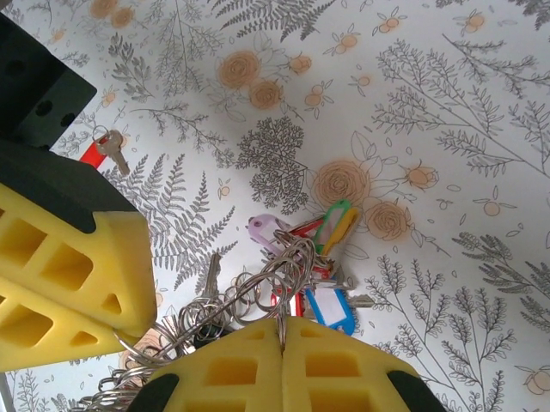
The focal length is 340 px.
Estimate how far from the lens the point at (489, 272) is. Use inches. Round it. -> 8
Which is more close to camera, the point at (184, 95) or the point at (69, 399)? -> point at (69, 399)
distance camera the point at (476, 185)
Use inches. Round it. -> 9
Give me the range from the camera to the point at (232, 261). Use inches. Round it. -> 10
